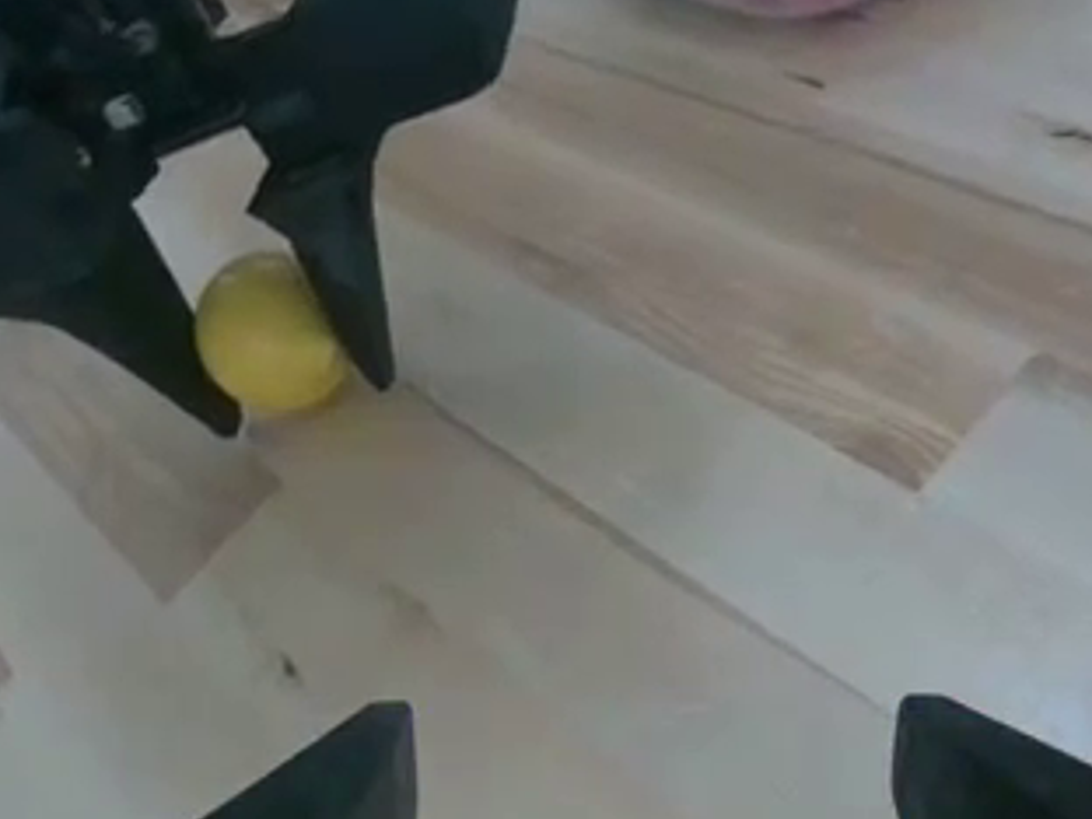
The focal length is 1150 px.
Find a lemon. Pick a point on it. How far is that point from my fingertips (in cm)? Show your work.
Where the fingertips would meet: at (660, 741), depth ≈ 10.9 cm
Lemon: at (267, 334), depth ≈ 29.9 cm
Ahead = object depth − fingertip depth = 29.9 − 10.9 = 19.0 cm
Right of the fingertips ≈ -8.4 cm
Down from the fingertips ≈ -7.4 cm
Total distance = √(ahead² + right² + down²) = √(19.0² + (-8.4)² + (-7.4)²) = 22.1 cm
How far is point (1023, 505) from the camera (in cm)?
23.6
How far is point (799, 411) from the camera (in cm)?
26.8
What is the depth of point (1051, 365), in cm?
24.9
